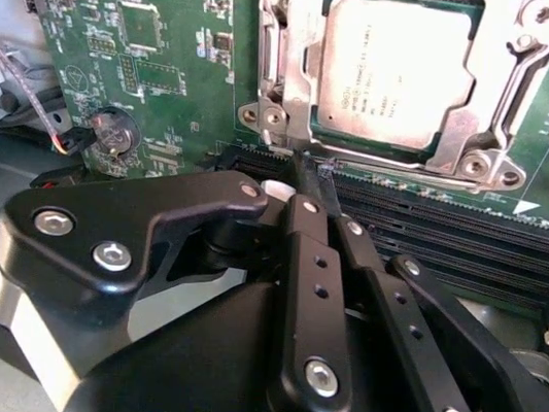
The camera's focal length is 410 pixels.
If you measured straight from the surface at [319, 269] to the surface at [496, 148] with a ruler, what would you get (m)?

0.08 meters

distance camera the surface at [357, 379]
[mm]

75 millimeters

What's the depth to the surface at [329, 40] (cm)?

12 centimeters

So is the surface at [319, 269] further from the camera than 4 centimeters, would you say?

yes

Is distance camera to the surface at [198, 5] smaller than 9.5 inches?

yes

